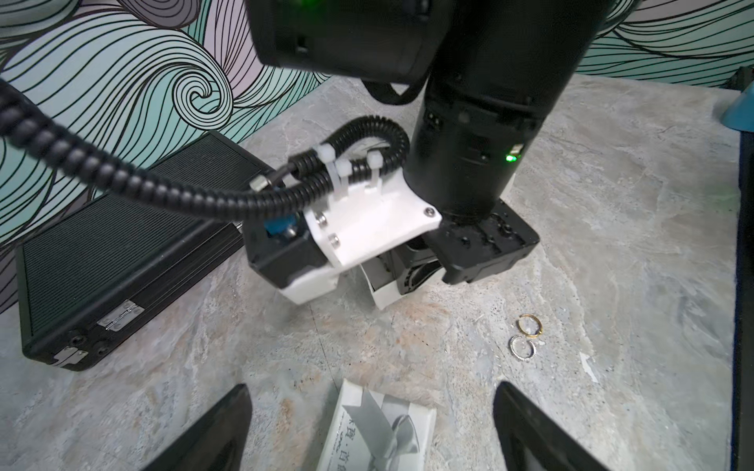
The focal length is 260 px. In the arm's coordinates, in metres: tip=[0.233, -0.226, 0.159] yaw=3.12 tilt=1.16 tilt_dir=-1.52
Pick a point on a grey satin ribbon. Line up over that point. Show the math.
Grey satin ribbon: at (386, 426)
Where the gripper would land: (400, 428)
Gap right in the picture ~ -0.010 m
Gap up in the picture ~ 0.002 m
Picture right, in the arm's axes = (cos(yaw), sin(yaw)) = (cos(3.12), sin(3.12)) = (-1.000, 0.022)
Picture up, in the arm's axes = (-sin(yaw), cos(yaw)) = (-0.022, -1.000)
Move = gap right * picture right + gap up * picture up = -0.010 * (-1.000, 0.022) + 0.002 * (-0.022, -1.000) = (0.010, -0.002) m
Goal = tip + move = (0.233, -0.226) + (0.010, -0.002) = (0.243, -0.228) m
Length of the move = sqrt(0.010**2 + (-0.002)**2) = 0.010 m
Lined up before the move (within 0.02 m)? 0.010 < 0.02, so yes
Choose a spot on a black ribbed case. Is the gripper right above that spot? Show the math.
Black ribbed case: at (114, 262)
Where the gripper would land: (400, 428)
Gap right in the picture ~ -0.310 m
Gap up in the picture ~ 0.150 m
Picture right, in the arm's axes = (cos(yaw), sin(yaw)) = (cos(3.12), sin(3.12)) = (-1.000, 0.022)
Picture up, in the arm's axes = (-sin(yaw), cos(yaw)) = (-0.022, -1.000)
Move = gap right * picture right + gap up * picture up = -0.310 * (-1.000, 0.022) + 0.150 * (-0.022, -1.000) = (0.307, -0.157) m
Goal = tip + move = (0.233, -0.226) + (0.307, -0.157) = (0.540, -0.383) m
Length of the move = sqrt(0.307**2 + (-0.157)**2) = 0.345 m
Lined up (within 0.02 m)? 0.345 >= 0.02, so no
